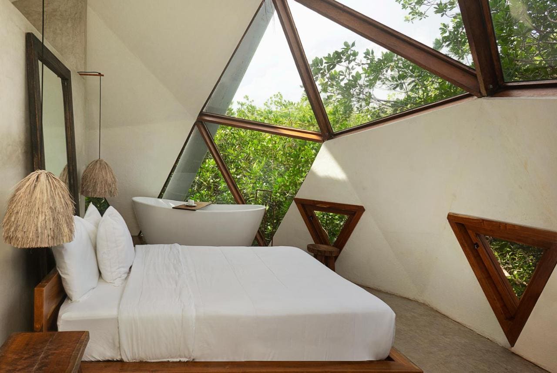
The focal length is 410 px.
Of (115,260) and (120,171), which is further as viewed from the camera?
(120,171)

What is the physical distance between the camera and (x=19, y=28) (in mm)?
2520

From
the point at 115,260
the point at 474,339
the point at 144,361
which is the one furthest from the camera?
the point at 474,339

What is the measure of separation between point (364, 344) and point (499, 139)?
6.46ft

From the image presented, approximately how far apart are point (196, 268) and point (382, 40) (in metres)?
2.58

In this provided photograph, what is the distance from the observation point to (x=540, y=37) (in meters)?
2.84

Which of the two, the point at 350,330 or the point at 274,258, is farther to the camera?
the point at 274,258

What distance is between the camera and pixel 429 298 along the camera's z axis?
13.7 ft

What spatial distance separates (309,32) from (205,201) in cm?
317

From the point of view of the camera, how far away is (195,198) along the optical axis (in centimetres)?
656

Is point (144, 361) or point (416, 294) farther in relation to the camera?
point (416, 294)

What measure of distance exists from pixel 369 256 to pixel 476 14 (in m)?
2.78

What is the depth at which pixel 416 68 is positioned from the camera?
3812 millimetres

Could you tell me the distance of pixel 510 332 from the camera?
3.29m

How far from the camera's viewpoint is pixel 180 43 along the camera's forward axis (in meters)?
5.07

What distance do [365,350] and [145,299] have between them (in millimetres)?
1384

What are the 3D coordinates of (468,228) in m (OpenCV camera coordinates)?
(1.69, 0.37, 3.64)

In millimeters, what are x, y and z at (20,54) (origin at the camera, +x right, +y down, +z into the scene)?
(-1592, -814, 2527)

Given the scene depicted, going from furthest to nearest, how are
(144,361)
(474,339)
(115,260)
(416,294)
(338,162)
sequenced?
(338,162) → (416,294) → (474,339) → (115,260) → (144,361)

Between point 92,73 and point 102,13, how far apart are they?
874 millimetres

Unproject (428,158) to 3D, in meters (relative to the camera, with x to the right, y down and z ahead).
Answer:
(1.45, -0.27, 3.96)

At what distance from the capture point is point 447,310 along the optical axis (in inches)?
156

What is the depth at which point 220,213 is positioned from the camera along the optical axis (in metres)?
5.40
